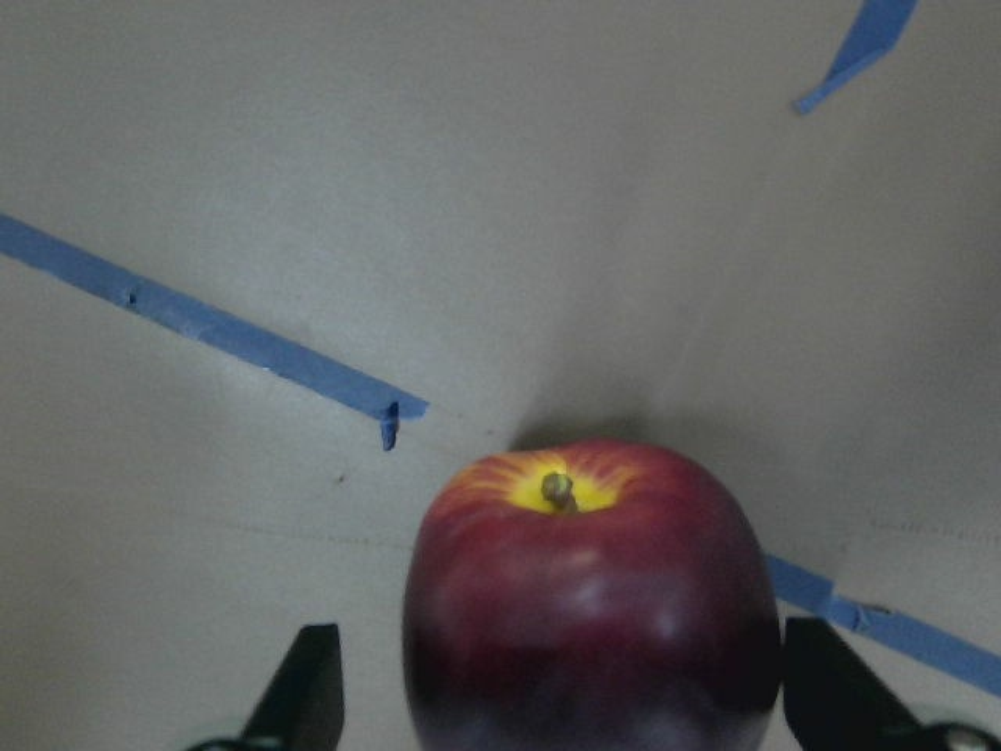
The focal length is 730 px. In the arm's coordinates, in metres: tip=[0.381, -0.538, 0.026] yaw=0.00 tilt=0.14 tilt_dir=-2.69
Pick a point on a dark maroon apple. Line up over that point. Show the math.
Dark maroon apple: pixel (588, 603)
Where the gripper would land: (557, 637)
Gap right in the picture: about 0.007 m
Gap up in the picture: about 0.025 m
Picture right, in the arm's axes = (cos(yaw), sin(yaw)) = (cos(0.00), sin(0.00)) = (1.000, 0.000)
Picture up, in the arm's axes = (-sin(yaw), cos(yaw)) = (0.000, 1.000)
Move = gap right * picture right + gap up * picture up = 0.007 * (1.000, 0.000) + 0.025 * (0.000, 1.000) = (0.007, 0.025) m
Target = tip + move = (0.381, -0.538) + (0.007, 0.025) = (0.388, -0.513) m
Distance to move = sqrt(0.007^2 + 0.025^2) = 0.026 m
Already lined up (within 0.02 m)? 0.026 >= 0.02, so no
